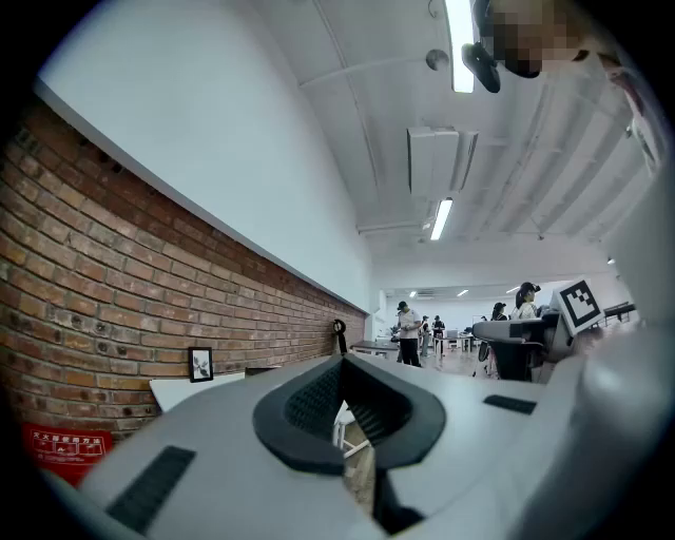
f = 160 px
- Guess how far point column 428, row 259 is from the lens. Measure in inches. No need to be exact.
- roughly 144 inches
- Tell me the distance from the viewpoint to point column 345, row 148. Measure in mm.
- roughly 1725 millimeters
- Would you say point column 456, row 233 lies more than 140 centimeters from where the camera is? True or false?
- true
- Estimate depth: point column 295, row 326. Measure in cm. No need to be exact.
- roughly 125 centimeters
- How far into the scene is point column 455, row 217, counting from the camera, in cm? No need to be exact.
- roughly 284 centimeters
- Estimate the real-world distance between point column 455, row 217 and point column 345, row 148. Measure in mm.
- roughly 2656 millimeters
